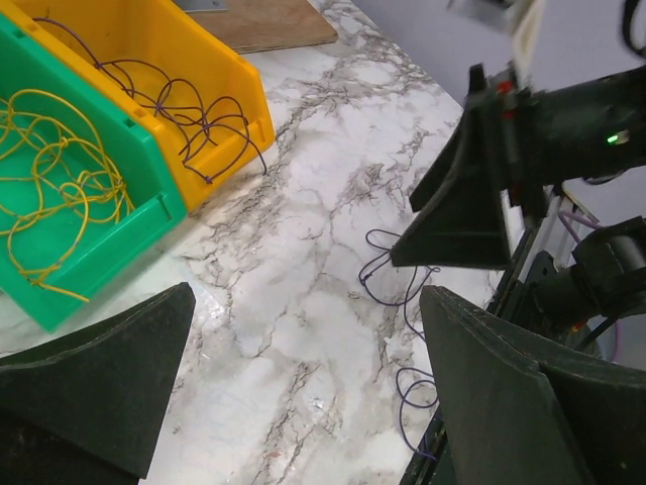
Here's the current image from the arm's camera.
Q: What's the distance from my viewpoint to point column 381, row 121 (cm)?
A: 55.3 centimetres.
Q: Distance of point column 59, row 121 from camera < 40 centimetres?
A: Yes.
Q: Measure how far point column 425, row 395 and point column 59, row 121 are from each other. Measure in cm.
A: 36.7 centimetres.
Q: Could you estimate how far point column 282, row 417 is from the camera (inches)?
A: 11.4 inches.
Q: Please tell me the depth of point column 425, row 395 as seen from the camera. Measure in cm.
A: 35.5 centimetres.
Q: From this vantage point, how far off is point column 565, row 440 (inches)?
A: 2.5 inches.
